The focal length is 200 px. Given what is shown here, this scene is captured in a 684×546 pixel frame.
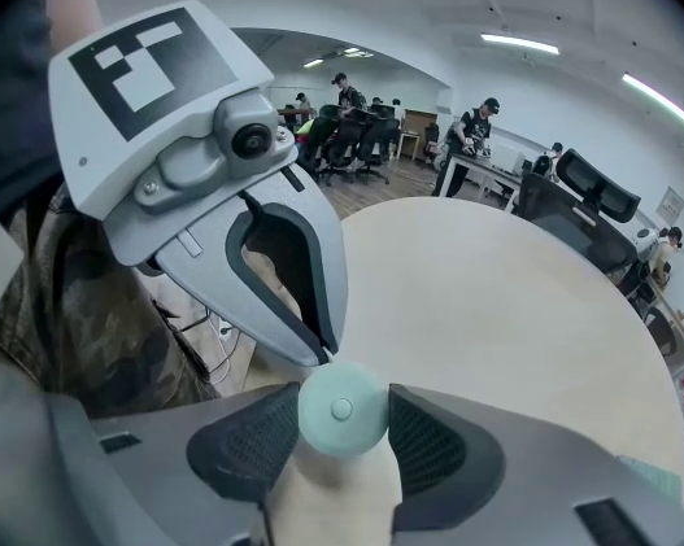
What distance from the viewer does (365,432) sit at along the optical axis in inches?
3.00

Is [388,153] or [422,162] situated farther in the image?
[422,162]

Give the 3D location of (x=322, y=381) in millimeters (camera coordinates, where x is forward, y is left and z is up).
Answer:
(95, 11, -58)

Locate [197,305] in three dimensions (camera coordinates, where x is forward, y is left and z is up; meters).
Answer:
(1.011, 0.861, -0.179)

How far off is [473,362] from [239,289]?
0.194m

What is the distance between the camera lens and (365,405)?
0.279 ft

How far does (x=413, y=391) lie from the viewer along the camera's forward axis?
0.075 m

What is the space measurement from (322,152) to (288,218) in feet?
8.458

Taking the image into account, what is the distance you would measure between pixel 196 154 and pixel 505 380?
276 millimetres

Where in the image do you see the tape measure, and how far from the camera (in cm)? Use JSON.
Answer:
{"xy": [340, 410], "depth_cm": 8.3}

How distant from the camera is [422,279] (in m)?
0.227

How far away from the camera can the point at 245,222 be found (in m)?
0.107

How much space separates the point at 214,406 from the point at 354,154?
286.4 centimetres

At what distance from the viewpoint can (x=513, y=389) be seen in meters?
0.123

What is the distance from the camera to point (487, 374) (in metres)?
0.136

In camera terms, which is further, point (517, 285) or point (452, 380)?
point (517, 285)

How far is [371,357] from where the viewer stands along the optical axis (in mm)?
148

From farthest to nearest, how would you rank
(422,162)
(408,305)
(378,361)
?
(422,162)
(408,305)
(378,361)
